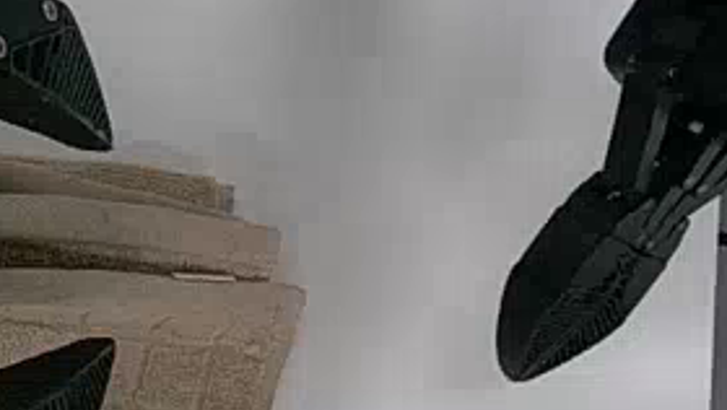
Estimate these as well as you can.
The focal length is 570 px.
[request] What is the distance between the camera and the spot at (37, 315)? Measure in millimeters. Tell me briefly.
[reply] In camera coordinates, the spot at (37, 315) has a depth of 209 mm.
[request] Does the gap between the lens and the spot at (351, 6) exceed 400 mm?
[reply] no
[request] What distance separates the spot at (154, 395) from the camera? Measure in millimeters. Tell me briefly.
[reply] Along the camera's viewing axis, the spot at (154, 395) is 238 mm out.
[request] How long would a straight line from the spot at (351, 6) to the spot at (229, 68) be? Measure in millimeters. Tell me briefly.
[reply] A string stretched from the spot at (351, 6) to the spot at (229, 68) would measure 81 mm.
